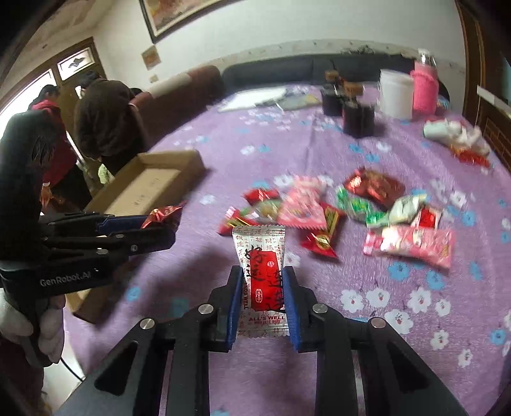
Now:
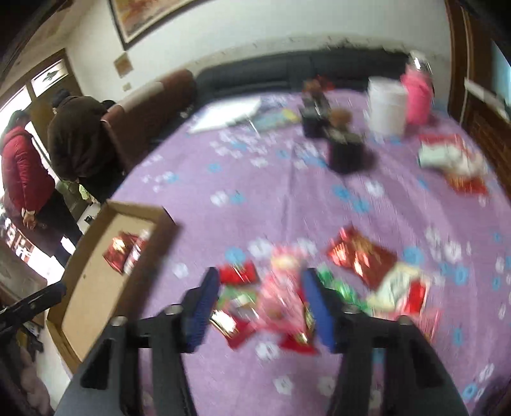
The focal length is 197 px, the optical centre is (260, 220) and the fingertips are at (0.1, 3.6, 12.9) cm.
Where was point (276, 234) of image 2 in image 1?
[298, 170]
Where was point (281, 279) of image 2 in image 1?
[304, 191]
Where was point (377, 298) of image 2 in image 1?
[390, 214]
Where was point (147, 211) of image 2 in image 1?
[181, 156]
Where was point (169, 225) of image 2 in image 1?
[200, 168]
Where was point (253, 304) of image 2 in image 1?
[277, 209]
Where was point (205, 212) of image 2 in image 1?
[234, 159]
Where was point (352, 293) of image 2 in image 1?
[367, 205]
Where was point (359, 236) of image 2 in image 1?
[371, 171]
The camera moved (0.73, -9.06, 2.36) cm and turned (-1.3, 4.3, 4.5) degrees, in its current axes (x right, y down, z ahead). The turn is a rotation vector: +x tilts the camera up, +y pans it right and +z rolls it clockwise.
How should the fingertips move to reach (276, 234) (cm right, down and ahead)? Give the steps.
Same point in image 1: (298, 170)
Lens distortion: small
Without the rotation = (298, 170) rotated by (1.3, -4.3, -4.5) degrees = (279, 164)
Disparity in y = 164 − 234 = -70 px
Pixels from centre = 164 − 220 = -56 px
Depth = (focal length × move down − pixels from centre × move ahead) ÷ disparity = (197 × (-9.06) − (-56) × 2.36) ÷ (-70) = (-1784.82 − (-132.16)) ÷ (-70) = -1652.66 ÷ (-70) = 23.6 cm
Right of the camera = (x − centre x) × depth ÷ focal length = (276 − 260) × 23.6 ÷ 197 = 1.9 cm
Down from the camera = (y − centre y) × depth ÷ focal length = (234 − 220) × 23.6 ÷ 197 = 1.7 cm
From the fingertips = (right, down, depth) − fingertips = (1.9, 1.7, 23.6) − (0.1, 3.6, 12.9) = (1.8, -1.9, 10.7) cm
Between the fingers? no
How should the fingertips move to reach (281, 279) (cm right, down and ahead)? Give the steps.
Same point in image 1: (304, 191)
Lens distortion: small
Without the rotation = (304, 191) rotated by (1.3, -4.3, -4.5) degrees = (286, 184)
Disparity in y = 184 − 279 = -95 px
Pixels from centre = 184 − 220 = -36 px
Depth = (focal length × move down − pixels from centre × move ahead) ÷ disparity = (197 × (-9.06) − (-36) × 2.36) ÷ (-95) = (-1784.82 − (-84.96)) ÷ (-95) = -1699.86 ÷ (-95) = 17.9 cm
Right of the camera = (x − centre x) × depth ÷ focal length = (281 − 260) × 17.9 ÷ 197 = 1.9 cm
Down from the camera = (y − centre y) × depth ÷ focal length = (279 − 220) × 17.9 ÷ 197 = 5.4 cm
From the fingertips = (right, down, depth) − fingertips = (1.9, 5.4, 17.9) − (0.1, 3.6, 12.9) = (1.8, 1.8, 5.0) cm
Between the fingers? no
